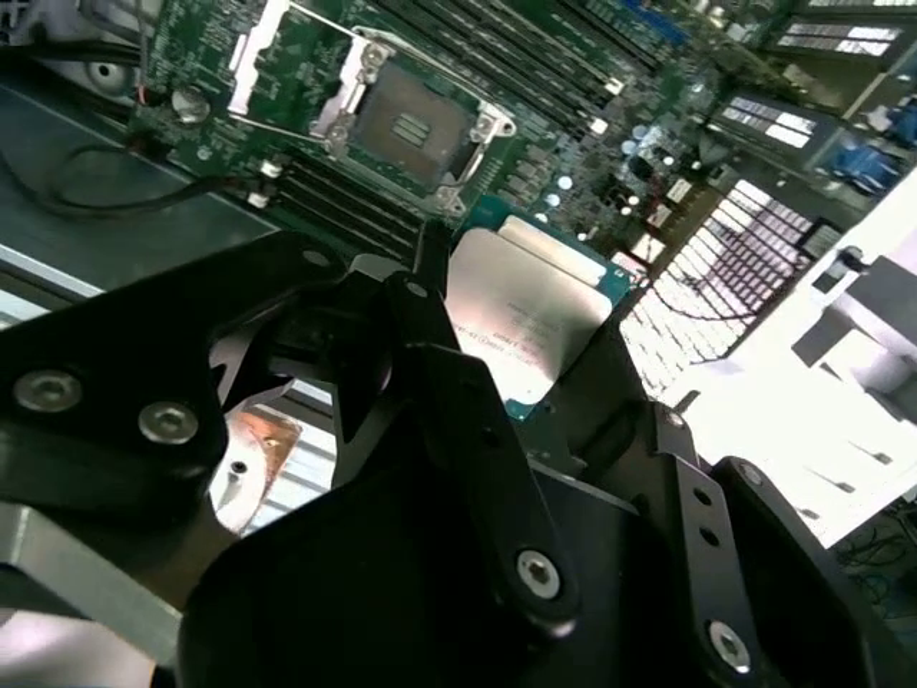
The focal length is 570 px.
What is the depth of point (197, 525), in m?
0.067
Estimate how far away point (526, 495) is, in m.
0.074
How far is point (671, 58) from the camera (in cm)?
30.4
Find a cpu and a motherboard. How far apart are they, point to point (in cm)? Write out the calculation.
Cpu: pixel (538, 307), depth ≈ 14.7 cm
Motherboard: pixel (602, 101), depth ≈ 31.1 cm
Offset across the image ≈ 13.7 cm
Depth offset = 31.1 − 14.7 = 16.4 cm
Total distance = √(offset across the image² + depth offset²) = √(13.7² + 16.4²) = 21.4 cm
